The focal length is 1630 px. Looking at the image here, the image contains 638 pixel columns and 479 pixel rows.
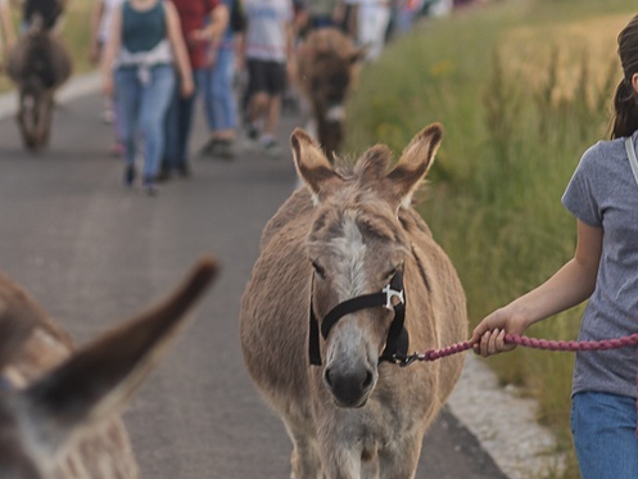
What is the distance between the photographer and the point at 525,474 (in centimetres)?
761

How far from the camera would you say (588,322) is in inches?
194

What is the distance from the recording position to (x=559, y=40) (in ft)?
63.4

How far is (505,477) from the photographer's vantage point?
299 inches

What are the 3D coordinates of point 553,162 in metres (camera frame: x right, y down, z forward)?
(1.56, -0.51, 10.78)

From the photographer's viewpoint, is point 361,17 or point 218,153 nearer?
point 218,153

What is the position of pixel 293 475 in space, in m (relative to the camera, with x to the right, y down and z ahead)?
(-0.11, 0.97, 6.71)

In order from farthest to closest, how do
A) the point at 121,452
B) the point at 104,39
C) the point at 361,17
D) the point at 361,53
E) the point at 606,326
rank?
the point at 361,17, the point at 104,39, the point at 361,53, the point at 606,326, the point at 121,452

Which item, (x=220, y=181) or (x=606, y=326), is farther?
(x=220, y=181)

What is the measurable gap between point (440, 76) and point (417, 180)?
37.1 ft

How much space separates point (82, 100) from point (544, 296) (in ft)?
71.6

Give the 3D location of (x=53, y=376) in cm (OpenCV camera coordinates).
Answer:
(-41, 21, 250)

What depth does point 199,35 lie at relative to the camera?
17.1 metres

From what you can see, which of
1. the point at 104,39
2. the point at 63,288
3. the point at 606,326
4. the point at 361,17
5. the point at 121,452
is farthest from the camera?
the point at 361,17

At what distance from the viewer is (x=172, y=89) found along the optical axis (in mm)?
16055

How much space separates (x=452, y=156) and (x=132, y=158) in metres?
4.95

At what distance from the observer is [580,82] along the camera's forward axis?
471 inches

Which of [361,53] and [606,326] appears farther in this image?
[361,53]

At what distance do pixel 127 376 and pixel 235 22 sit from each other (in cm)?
1618

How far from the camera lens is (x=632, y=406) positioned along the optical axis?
473 centimetres

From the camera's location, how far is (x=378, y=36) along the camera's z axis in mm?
27837

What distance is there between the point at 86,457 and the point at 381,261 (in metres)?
2.28

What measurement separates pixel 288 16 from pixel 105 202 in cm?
466
